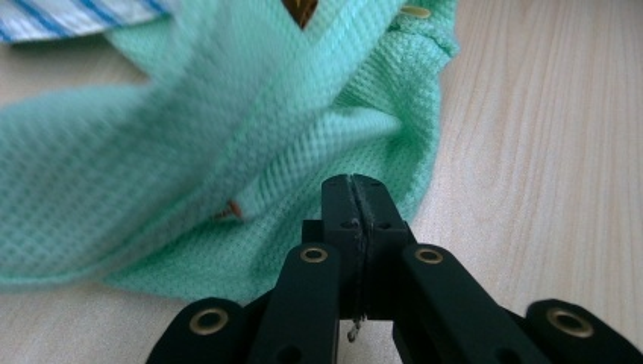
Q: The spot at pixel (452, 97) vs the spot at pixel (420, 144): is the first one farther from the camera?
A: yes
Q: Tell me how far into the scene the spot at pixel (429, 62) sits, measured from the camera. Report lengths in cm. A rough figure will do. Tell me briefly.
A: Somewhere near 10 cm.
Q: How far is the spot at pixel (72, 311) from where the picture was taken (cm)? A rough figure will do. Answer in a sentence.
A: The depth is 9 cm.
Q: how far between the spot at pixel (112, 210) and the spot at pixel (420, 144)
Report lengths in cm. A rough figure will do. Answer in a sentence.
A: They're about 9 cm apart.
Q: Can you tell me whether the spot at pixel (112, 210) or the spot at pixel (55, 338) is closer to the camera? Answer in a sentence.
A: The spot at pixel (112, 210) sits closer.
